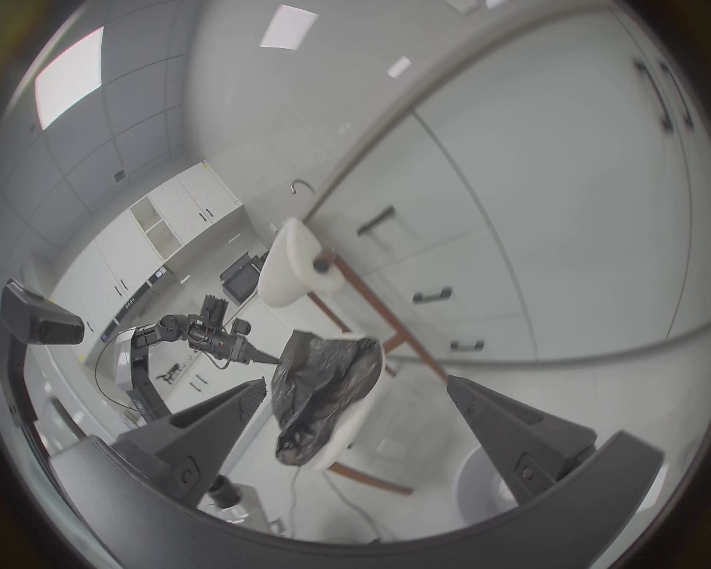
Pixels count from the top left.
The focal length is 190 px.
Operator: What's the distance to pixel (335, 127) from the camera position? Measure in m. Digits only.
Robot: 0.770
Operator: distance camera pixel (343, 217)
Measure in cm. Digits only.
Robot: 42.4
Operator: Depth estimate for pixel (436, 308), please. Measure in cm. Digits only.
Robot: 46.8
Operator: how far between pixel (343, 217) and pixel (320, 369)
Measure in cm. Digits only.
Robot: 41.5
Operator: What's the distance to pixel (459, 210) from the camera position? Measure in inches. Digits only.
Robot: 10.8
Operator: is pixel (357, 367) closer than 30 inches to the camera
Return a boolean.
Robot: true
